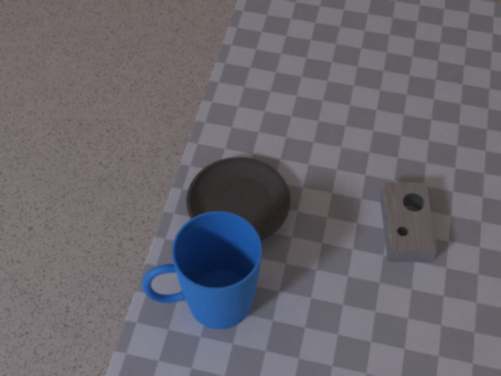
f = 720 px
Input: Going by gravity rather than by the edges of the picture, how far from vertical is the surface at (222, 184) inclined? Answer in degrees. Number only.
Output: 89
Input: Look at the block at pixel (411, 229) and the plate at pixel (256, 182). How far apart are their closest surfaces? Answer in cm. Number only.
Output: 11.9
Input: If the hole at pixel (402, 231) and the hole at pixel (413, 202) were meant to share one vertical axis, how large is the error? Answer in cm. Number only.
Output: 4.6
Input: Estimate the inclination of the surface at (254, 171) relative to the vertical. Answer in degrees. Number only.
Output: 61
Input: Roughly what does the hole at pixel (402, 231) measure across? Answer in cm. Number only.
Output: 1.4
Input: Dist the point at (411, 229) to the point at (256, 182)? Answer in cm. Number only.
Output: 21.1
